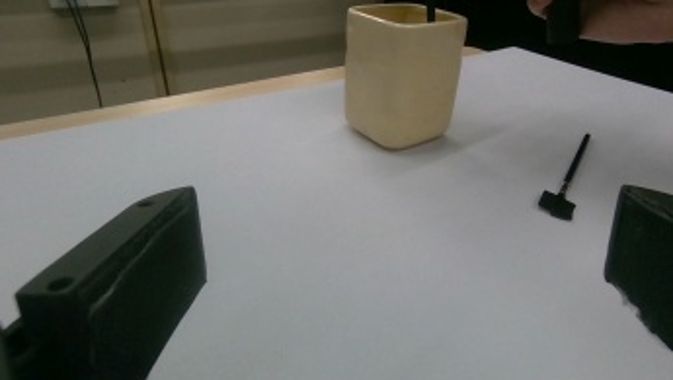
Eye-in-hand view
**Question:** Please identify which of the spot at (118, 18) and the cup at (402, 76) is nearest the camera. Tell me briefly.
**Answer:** Going with the cup at (402, 76).

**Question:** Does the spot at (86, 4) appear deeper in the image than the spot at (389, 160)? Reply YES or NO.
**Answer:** YES.

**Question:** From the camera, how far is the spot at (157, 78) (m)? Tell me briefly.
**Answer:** The camera is 1.47 metres from the spot at (157, 78).

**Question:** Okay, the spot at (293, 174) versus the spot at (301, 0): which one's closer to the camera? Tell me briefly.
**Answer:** The spot at (293, 174) is in front.

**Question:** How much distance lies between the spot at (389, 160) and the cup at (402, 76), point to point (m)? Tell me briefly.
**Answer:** It comes to 0.07 metres.

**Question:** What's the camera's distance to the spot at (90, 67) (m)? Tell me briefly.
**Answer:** Close to 1.33 metres.

